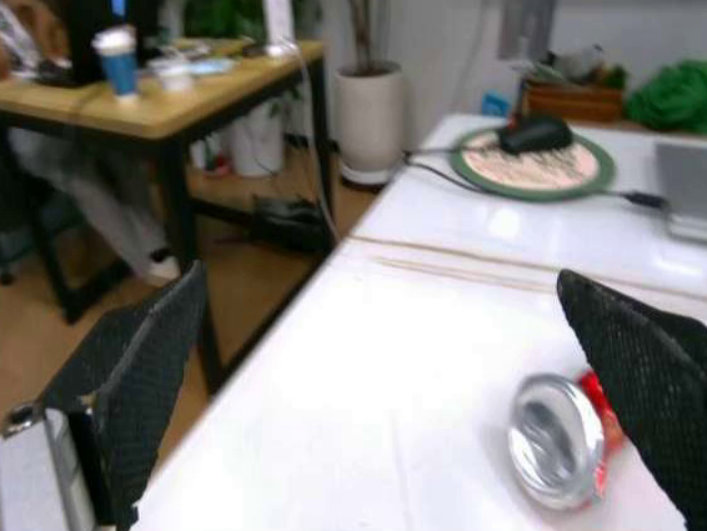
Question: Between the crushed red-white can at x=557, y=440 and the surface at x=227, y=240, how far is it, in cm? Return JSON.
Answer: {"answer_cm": 201.9}

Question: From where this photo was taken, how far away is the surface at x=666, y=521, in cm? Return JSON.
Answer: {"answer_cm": 24.3}

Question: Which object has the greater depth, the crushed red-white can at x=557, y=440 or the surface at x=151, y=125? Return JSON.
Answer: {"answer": "surface at x=151, y=125"}

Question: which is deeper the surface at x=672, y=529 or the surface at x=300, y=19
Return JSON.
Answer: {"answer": "surface at x=300, y=19"}

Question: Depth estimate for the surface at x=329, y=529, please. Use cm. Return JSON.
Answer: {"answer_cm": 24.9}

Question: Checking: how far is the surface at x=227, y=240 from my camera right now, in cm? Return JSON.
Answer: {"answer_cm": 210.6}

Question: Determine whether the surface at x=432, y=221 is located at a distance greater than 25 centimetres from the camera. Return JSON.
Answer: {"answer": true}

